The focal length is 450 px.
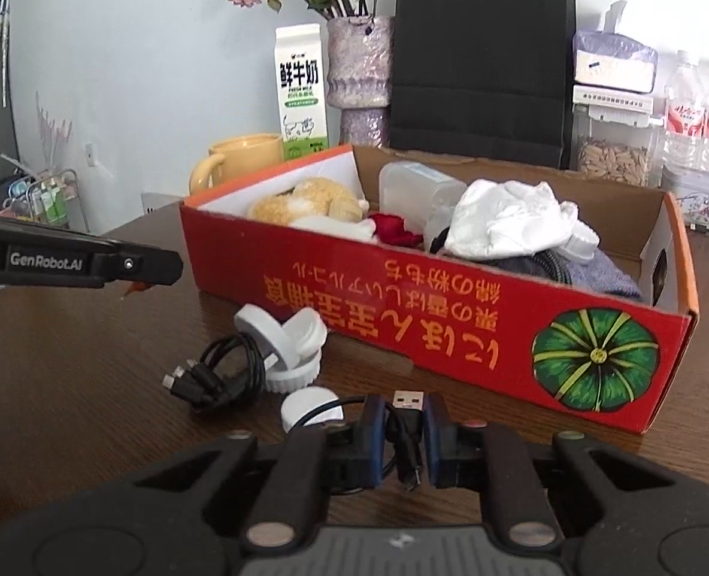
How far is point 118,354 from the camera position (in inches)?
10.63

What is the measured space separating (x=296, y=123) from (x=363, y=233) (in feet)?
1.384

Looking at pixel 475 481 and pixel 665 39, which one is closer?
pixel 475 481

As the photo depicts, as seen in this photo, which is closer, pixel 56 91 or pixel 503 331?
pixel 503 331

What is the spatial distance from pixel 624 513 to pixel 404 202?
1.103ft

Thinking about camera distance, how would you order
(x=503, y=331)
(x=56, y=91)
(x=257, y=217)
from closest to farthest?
(x=503, y=331), (x=257, y=217), (x=56, y=91)

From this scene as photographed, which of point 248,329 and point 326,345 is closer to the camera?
point 248,329

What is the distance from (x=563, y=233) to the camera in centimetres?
23.2

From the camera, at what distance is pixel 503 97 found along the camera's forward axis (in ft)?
1.714

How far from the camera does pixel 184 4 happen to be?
2.942ft

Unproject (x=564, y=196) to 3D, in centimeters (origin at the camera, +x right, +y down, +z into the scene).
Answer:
(18.4, -8.2, 35.6)

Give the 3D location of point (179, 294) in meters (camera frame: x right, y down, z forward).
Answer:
(-0.141, 0.004, 0.340)

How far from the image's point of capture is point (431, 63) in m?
0.561

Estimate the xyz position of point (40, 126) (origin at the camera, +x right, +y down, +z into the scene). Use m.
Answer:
(-1.575, -0.791, 1.689)

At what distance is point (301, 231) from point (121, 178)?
1411mm

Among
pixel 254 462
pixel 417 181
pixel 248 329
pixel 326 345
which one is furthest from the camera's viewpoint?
pixel 417 181

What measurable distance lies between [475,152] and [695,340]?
0.411m

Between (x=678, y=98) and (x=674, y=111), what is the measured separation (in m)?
0.026

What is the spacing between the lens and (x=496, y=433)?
89mm

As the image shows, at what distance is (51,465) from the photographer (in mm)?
184

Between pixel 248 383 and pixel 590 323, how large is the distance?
6.22 inches

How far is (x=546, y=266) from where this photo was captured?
0.234 m

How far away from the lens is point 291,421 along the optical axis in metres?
0.196
